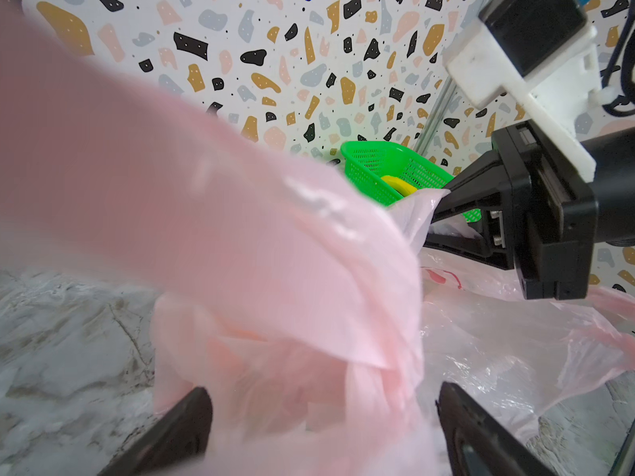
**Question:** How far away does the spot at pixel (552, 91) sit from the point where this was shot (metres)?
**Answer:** 0.122 metres

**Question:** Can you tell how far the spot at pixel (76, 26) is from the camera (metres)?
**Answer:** 0.388 metres

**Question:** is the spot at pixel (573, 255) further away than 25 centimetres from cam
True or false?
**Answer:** false

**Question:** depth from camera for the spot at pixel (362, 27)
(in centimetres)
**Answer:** 57.6 centimetres

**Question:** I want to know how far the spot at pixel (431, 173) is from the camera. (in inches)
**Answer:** 27.4 inches

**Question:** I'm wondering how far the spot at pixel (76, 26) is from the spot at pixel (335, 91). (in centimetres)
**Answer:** 44.7 centimetres

